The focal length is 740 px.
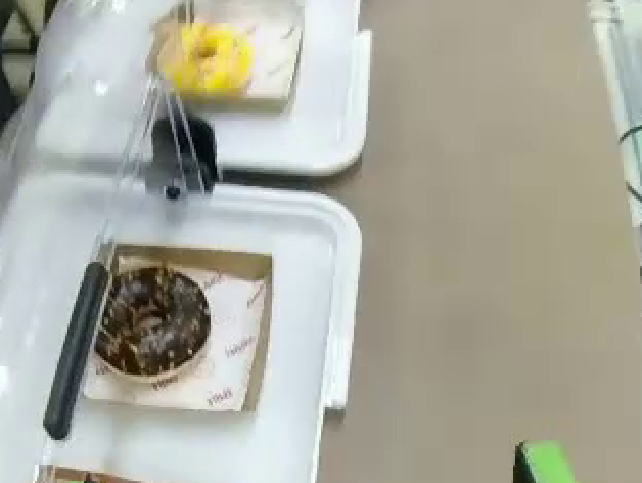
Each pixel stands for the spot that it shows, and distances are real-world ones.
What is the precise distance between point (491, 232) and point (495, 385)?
14.5cm

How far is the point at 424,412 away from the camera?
0.568 metres

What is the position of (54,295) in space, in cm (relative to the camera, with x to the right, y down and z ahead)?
(-20.9, 4.2, 55.6)

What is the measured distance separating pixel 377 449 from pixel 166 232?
0.806 feet

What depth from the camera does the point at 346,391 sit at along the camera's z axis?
1.762ft

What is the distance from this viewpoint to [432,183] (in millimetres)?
695

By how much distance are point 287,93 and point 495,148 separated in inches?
8.15

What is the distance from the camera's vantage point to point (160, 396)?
0.533 metres

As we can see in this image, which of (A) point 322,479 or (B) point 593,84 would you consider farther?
(B) point 593,84

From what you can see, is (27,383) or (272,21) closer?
(27,383)

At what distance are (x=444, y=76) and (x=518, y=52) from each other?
0.308 feet

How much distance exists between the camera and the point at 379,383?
22.70 inches

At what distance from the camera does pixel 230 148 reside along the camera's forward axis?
0.661 m

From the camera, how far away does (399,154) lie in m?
0.708

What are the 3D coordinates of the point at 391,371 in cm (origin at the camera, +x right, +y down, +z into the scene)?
(5.7, 10.3, 58.5)

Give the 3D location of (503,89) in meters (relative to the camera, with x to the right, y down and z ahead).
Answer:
(0.191, -0.157, 0.745)

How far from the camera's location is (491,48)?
2.553 feet

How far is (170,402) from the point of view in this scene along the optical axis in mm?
529

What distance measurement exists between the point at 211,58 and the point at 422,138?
0.711 feet

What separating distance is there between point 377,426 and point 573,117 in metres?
0.381
